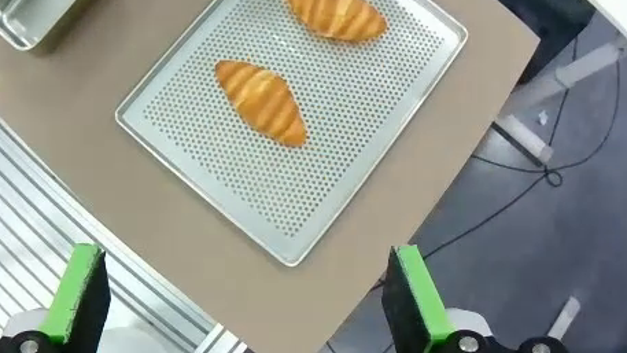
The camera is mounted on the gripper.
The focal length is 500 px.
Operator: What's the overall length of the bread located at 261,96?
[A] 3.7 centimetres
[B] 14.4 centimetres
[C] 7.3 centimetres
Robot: [B] 14.4 centimetres
